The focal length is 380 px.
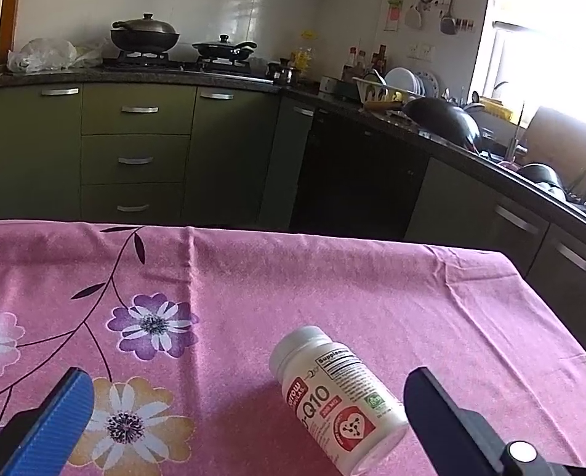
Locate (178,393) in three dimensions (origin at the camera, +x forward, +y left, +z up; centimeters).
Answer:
(19.6, 6.4, -8.9)

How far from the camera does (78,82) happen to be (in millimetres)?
1189

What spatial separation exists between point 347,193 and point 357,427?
1.19 m

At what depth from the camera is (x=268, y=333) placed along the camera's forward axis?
0.859 ft

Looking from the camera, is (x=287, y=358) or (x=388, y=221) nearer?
(x=287, y=358)

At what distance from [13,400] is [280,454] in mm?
152

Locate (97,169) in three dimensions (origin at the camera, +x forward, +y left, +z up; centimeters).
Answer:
(138.1, 78.4, 29.5)

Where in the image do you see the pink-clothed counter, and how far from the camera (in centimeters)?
(313,283), 32.8 centimeters

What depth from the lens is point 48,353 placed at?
0.19 meters

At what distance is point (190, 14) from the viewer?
1.68 m

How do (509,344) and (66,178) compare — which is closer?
(509,344)

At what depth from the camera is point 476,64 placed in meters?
1.35

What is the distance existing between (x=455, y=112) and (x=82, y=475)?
123.7cm

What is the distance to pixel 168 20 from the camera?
1.64 meters

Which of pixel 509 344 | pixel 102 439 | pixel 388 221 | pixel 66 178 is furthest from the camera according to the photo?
pixel 66 178

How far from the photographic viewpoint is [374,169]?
3.901ft

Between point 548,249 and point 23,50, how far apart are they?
201.3cm

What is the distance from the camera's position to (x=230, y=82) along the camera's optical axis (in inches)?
59.36
